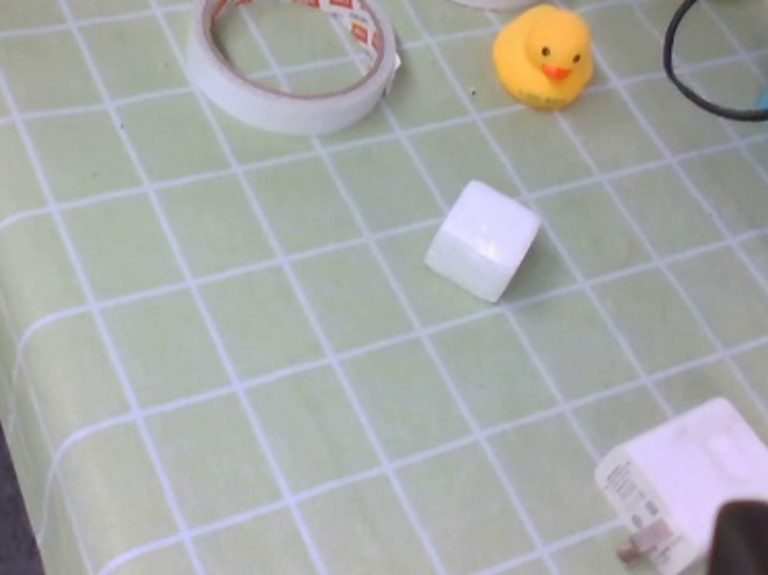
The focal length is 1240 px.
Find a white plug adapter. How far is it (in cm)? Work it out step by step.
Pixel: (688, 485)
Edges: (624, 525), (760, 440)
Apparent size = sqrt((760 - 624)**2 + (525 - 440)**2) = 160 px
Physical size ~ 6.1 cm
Distance = focal length * physical size / apparent size = 1240 * 6.1 / 160 = 47.3 cm
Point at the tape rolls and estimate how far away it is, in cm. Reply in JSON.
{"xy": [290, 46], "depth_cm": 57.9}
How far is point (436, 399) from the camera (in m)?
0.48
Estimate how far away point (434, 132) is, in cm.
56.3
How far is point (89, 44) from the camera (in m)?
0.56
